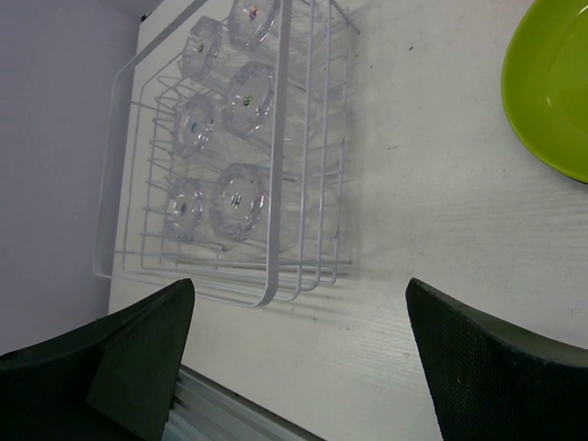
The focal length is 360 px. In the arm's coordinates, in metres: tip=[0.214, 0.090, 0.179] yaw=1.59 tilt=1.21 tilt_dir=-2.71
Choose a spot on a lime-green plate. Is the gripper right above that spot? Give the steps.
Lime-green plate: pixel (546, 62)
Spot straight below the gripper: (467, 275)
Offset right in the picture ~ 0.065 m
Offset up in the picture ~ 0.136 m
Picture right, in the arm's axes = (cos(yaw), sin(yaw)) = (cos(1.59), sin(1.59)) = (-0.019, 1.000)
Picture up, in the arm's axes = (-sin(yaw), cos(yaw)) = (-1.000, -0.019)
Move = offset right * picture right + offset up * picture up = 0.065 * (-0.019, 1.000) + 0.136 * (-1.000, -0.019) = (-0.137, 0.062) m
Target = tip + move = (0.214, 0.090) + (-0.137, 0.062) = (0.077, 0.152) m
Length of the move = sqrt((-0.137)**2 + 0.062**2) = 0.150 m
Lined up (within 0.02 m)? 0.150 >= 0.02, so no
